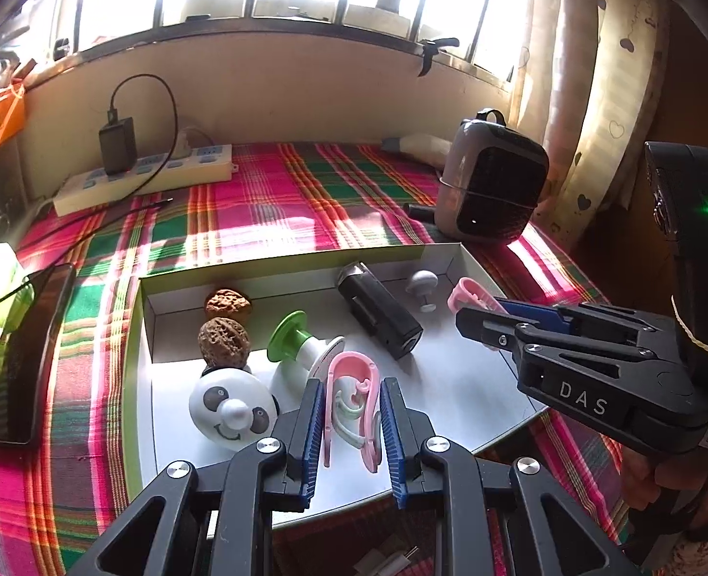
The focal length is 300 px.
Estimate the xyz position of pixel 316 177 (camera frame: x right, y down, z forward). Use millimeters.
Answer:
(-48, -144, 366)

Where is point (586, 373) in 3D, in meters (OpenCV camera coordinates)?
(0.077, 0.026, 0.073)

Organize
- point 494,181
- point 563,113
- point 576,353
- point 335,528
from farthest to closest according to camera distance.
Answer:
1. point 563,113
2. point 494,181
3. point 335,528
4. point 576,353

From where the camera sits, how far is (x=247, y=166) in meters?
0.362

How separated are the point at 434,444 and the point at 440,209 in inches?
10.26

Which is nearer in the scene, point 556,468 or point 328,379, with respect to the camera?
point 328,379

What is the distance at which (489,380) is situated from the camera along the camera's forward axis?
0.186 m

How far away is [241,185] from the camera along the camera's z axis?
31.9 cm

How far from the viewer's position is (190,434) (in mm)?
125

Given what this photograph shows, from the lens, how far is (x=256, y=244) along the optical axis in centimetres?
24.3

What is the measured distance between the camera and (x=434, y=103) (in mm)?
481

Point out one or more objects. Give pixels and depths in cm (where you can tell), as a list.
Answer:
- pink clip (351,407): 11.4 cm
- panda toy (233,411): 11.9 cm
- small white knob (423,283): 21.3 cm
- green-and-white spool (303,344): 15.1 cm
- shallow white box (452,393): 17.5 cm
- phone (24,355)

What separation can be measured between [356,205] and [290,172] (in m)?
0.114

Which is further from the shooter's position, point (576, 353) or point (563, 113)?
point (563, 113)

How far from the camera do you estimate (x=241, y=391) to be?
12.9cm

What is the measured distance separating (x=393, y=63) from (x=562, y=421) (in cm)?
54.7

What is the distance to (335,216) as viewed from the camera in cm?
29.9

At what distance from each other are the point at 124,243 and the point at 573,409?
33.4 cm
